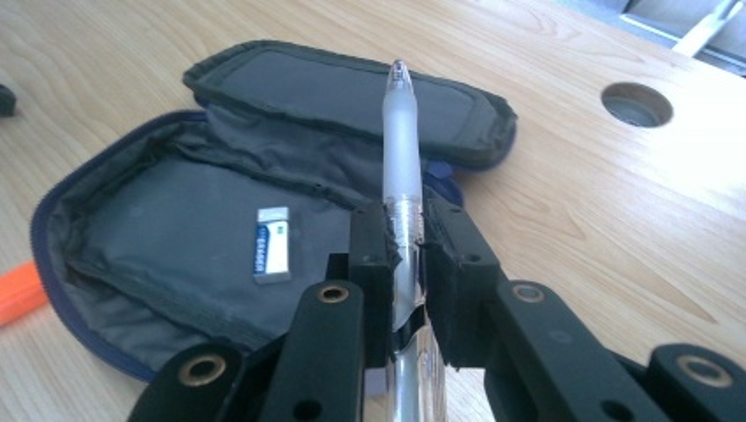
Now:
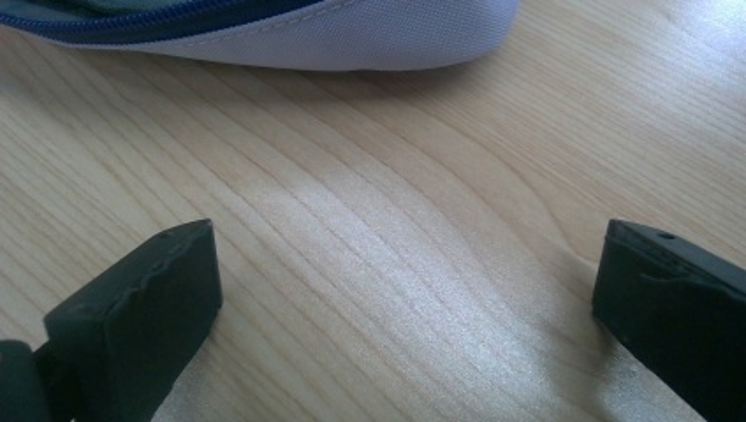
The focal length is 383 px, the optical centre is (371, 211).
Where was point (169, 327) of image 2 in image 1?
on the gripper
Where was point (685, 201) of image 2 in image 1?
out of view
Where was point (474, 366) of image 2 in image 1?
out of view
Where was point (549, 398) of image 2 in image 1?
out of view
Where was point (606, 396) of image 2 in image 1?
out of view
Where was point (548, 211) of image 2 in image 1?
out of view
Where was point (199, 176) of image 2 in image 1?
out of view
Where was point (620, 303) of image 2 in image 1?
on the gripper
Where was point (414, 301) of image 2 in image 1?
out of view
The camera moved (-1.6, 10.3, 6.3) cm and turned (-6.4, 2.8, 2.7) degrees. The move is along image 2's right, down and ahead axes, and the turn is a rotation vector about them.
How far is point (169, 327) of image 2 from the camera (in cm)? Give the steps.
In image 1: it moves with the camera, so can't triangulate
Depth by eye ≈ 6.3 cm
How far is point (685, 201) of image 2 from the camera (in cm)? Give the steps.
In image 1: out of view, so can't triangulate
Depth by eye ≈ 10.7 cm
